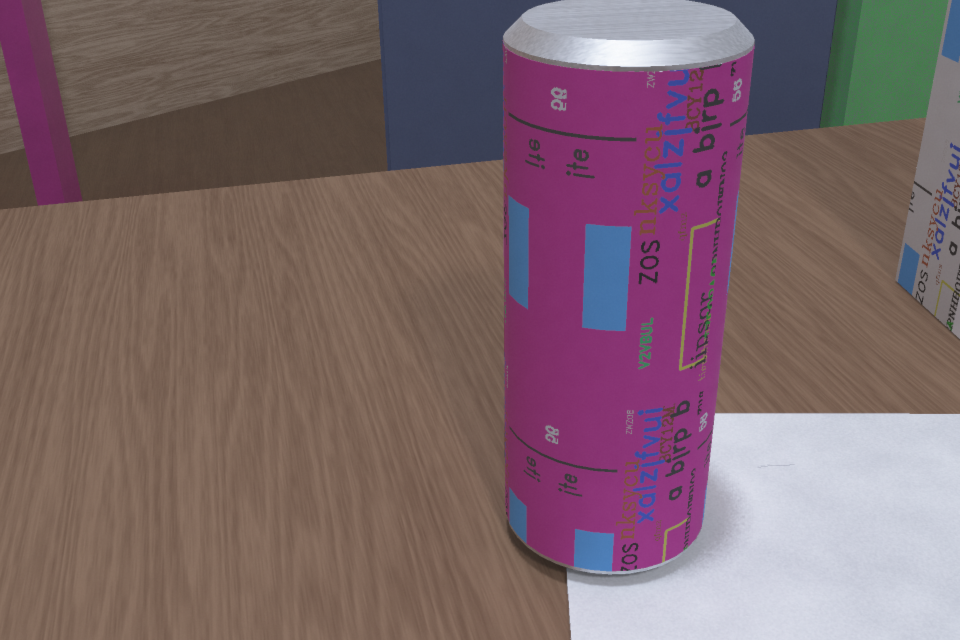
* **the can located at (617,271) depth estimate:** 21.8 cm
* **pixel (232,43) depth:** 307.2 cm
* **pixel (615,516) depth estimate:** 24.8 cm
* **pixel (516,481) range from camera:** 26.1 cm
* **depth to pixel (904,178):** 51.6 cm
